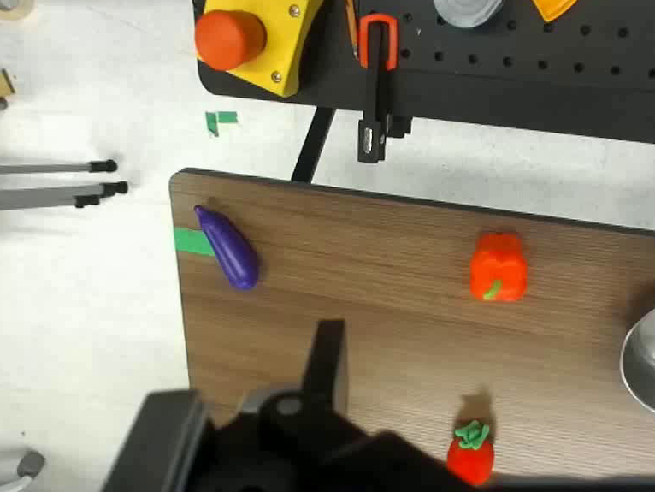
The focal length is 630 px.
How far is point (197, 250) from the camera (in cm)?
61.6
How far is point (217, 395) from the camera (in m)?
0.70
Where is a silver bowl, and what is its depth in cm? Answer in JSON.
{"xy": [638, 367], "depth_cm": 55.9}
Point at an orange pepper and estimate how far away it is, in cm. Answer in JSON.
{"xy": [498, 266], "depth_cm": 49.0}
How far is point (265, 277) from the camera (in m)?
0.61
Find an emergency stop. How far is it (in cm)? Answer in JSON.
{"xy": [262, 28], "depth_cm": 44.8}
